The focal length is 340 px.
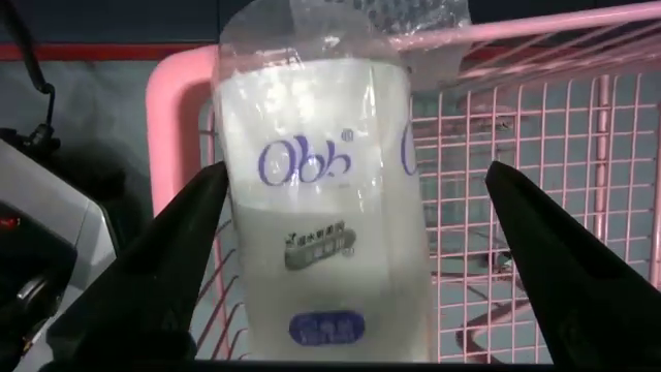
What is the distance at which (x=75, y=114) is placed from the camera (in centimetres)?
81.7

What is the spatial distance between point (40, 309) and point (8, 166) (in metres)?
0.298

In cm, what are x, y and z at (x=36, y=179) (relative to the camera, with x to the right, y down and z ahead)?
(-53.1, -1.0, 59.6)

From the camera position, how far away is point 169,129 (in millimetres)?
152

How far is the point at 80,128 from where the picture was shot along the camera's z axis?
0.822m

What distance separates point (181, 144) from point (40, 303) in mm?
771

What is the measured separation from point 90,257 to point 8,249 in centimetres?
14.9

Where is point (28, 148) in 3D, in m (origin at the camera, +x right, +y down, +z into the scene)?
(-0.558, -0.068, 0.609)

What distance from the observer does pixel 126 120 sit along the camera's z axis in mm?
822

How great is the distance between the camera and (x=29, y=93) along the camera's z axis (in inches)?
31.01

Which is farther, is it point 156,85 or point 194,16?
point 194,16

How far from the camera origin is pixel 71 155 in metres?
0.830

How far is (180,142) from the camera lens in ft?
0.511

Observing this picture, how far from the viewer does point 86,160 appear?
2.735 feet

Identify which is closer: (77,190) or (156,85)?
(156,85)

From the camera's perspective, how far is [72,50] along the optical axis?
0.731 m

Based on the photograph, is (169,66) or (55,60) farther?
(55,60)

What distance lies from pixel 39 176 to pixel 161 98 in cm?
63.7

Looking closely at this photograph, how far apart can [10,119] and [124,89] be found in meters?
0.278

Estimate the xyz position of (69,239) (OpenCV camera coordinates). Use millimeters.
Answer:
(-482, 100, 611)

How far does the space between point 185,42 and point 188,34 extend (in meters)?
0.019
